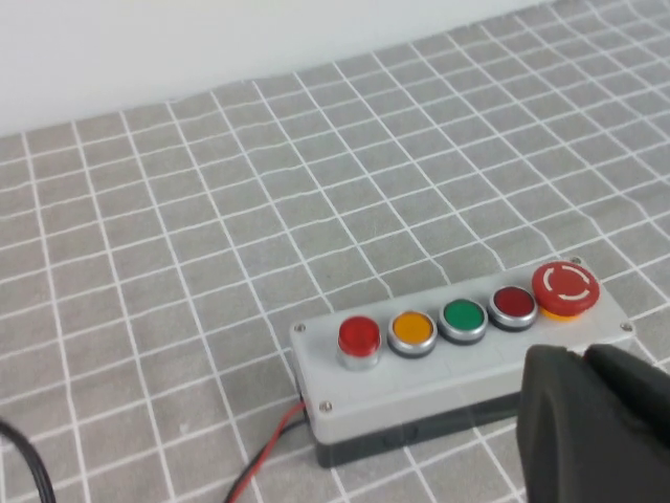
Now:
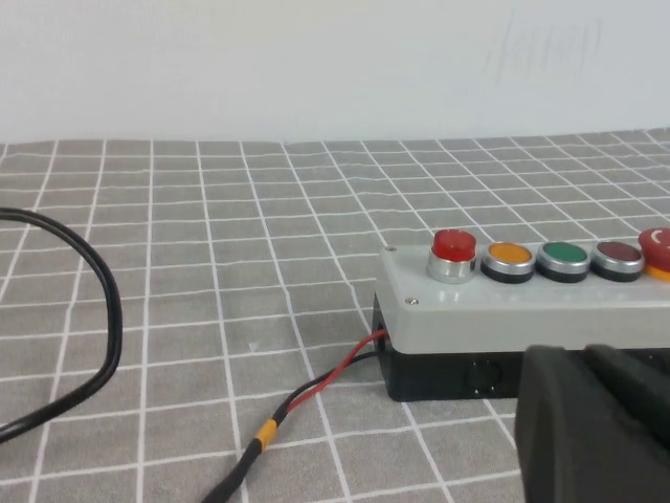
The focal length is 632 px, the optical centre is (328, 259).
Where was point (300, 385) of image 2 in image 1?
[236, 473]
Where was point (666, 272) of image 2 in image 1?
[557, 315]
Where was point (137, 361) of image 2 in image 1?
[76, 470]
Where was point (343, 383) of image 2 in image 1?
[276, 457]
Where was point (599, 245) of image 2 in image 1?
[495, 297]
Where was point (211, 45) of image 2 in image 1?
[61, 19]
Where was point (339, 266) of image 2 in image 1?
[255, 293]
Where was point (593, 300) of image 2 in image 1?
[491, 365]
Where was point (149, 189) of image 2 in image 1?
[36, 212]
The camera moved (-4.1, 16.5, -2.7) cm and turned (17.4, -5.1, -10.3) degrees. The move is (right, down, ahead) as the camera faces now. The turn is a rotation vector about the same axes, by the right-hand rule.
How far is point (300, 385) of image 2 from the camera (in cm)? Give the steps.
Match in image 1: (236, 473)
Lens distortion: small
With the camera's turn undone = (236, 473) rotated by (-17.4, 5.1, 10.3) degrees = (221, 695)
Parallax in y = 695 - 385 = 310 px
Pixels from centre = 695 - 259 = 436 px
Depth = (focal length · move down - pixels from centre · move ahead) / parallax = (632 · 16.5 - 436 · (-2.7)) / 310 = (10428 - (-1177.2)) / 310 = 11605.2 / 310 = 37.4 cm
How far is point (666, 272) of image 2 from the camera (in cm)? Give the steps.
Match in image 1: (557, 315)
Lens distortion: small
With the camera's turn undone = (557, 315) rotated by (-17.4, 5.1, 10.3) degrees = (613, 579)
Parallax in y = 579 - 272 = 307 px
Pixels from centre = 579 - 259 = 320 px
Depth = (focal length · move down - pixels from centre · move ahead) / parallax = (632 · 16.5 - 320 · (-2.7)) / 307 = (10428 - (-864)) / 307 = 11292 / 307 = 36.8 cm
